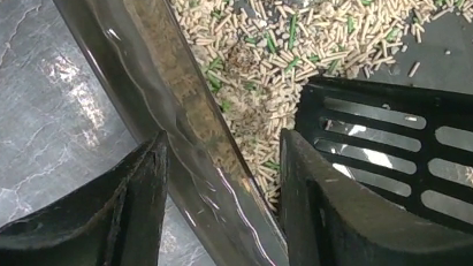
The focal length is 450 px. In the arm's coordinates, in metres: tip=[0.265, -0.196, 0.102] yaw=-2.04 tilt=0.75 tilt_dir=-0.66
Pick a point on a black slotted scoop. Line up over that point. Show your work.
Black slotted scoop: pixel (445, 153)
Where the gripper would land: (216, 134)
Gap right in the picture ≈ 0.103 m
Gap up in the picture ≈ -0.018 m
Picture right, in the arm's axes = (cos(yaw), sin(yaw)) = (cos(-2.04), sin(-2.04)) = (-0.452, -0.892)
Picture up, in the arm's axes = (-sin(yaw), cos(yaw)) = (0.892, -0.452)
Move = gap right × picture right + gap up × picture up = 0.103 × (-0.452, -0.892) + (-0.018) × (0.892, -0.452) = (-0.063, -0.084) m
Goal = tip + move = (0.265, -0.196) + (-0.063, -0.084) = (0.202, -0.280) m
Distance to move = √((-0.063)² + (-0.084)²) = 0.105 m
Already lined up (within 0.02 m)? 0.105 ≥ 0.02, so no
